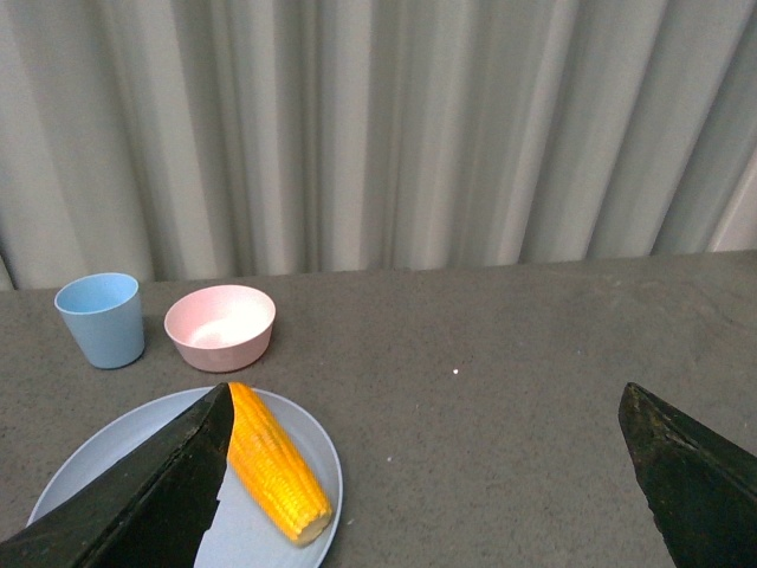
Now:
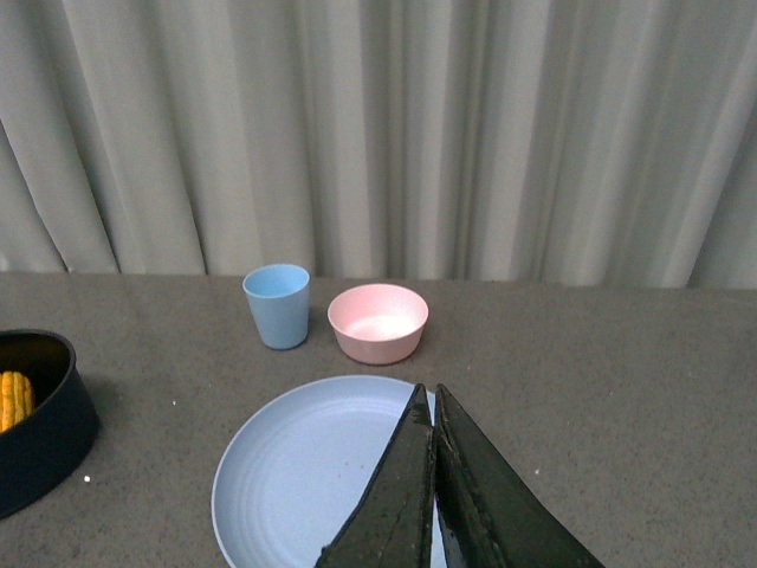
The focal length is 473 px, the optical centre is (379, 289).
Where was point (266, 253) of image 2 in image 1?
[90, 261]
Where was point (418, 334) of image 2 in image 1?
[266, 334]
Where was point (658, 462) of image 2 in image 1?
[495, 430]
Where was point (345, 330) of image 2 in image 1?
[185, 340]
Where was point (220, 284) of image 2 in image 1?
[33, 300]
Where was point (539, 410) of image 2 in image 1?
[390, 396]
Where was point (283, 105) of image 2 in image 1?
[89, 92]
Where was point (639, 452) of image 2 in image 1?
[480, 423]
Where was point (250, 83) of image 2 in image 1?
[40, 64]
